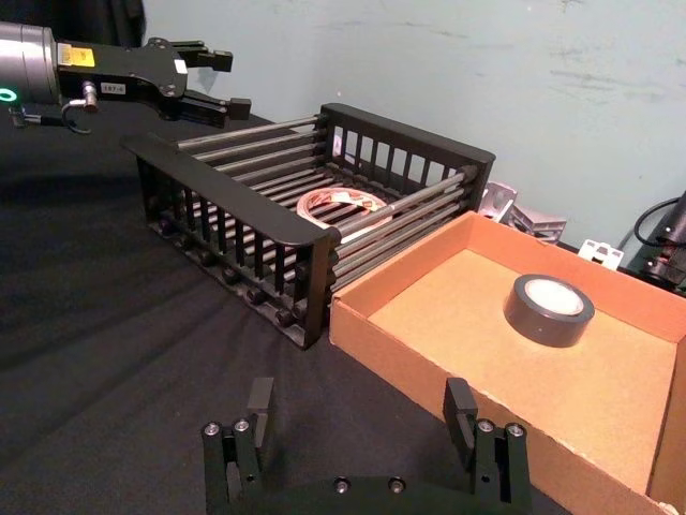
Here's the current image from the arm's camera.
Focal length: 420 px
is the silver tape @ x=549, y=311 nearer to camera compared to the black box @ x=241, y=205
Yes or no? No.
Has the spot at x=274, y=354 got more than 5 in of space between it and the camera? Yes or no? Yes.
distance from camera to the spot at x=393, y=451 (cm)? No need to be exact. 23 cm.
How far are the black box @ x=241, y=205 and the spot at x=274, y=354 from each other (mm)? 100 mm.
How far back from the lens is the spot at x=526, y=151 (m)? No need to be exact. 0.47 m.
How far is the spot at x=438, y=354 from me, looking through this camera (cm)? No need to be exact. 29 cm.
